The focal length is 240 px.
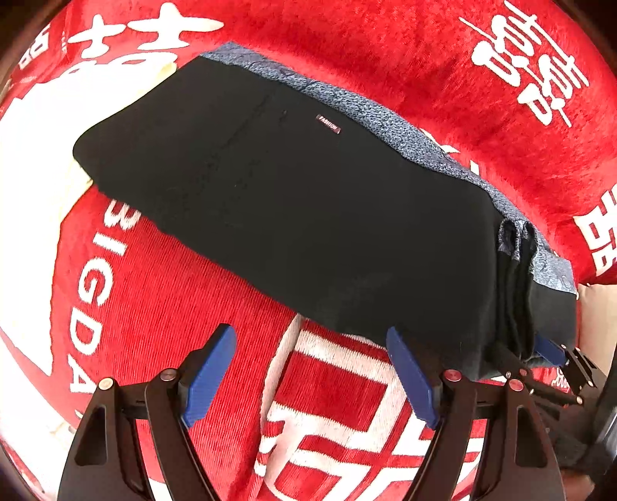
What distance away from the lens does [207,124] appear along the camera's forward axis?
0.138 m

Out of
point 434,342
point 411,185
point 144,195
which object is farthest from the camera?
point 411,185

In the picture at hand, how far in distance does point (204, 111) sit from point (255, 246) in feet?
0.373

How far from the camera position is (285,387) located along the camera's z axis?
143 mm

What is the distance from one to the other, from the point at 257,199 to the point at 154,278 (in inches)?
3.25

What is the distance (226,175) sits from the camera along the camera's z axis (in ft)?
0.448

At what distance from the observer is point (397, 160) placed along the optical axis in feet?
0.601

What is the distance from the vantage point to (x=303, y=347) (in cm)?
15.3

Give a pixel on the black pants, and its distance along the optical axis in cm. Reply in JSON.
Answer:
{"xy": [309, 215], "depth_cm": 15.0}

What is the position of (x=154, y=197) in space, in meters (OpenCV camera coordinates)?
(-0.093, -0.039, 0.118)

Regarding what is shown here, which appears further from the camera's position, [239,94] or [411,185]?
[411,185]

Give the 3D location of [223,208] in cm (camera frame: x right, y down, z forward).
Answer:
(-5.1, -3.2, 13.2)

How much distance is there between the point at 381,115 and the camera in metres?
0.170

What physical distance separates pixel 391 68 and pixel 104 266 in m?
0.332

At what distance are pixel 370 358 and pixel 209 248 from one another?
0.128 metres

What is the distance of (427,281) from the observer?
16.1 cm

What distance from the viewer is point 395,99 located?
0.230m

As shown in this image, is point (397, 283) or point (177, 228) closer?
point (177, 228)

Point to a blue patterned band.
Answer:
(385, 118)
